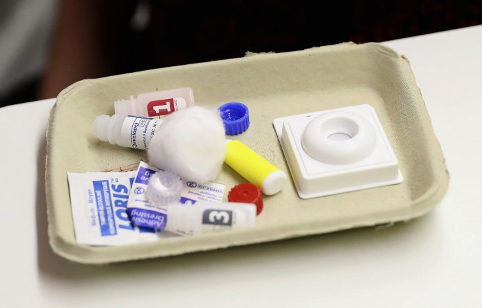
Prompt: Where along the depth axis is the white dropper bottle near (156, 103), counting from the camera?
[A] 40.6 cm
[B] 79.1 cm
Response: [A] 40.6 cm

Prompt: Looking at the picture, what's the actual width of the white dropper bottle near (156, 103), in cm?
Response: 1.3 cm

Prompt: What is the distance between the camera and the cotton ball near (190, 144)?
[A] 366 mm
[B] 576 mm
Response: [A] 366 mm

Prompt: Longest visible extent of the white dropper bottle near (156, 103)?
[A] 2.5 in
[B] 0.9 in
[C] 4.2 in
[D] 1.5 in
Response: [D] 1.5 in

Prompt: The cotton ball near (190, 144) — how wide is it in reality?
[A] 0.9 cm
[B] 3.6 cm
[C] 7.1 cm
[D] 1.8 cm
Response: [B] 3.6 cm

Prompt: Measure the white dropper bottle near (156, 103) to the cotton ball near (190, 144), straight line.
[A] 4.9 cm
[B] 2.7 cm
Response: [A] 4.9 cm

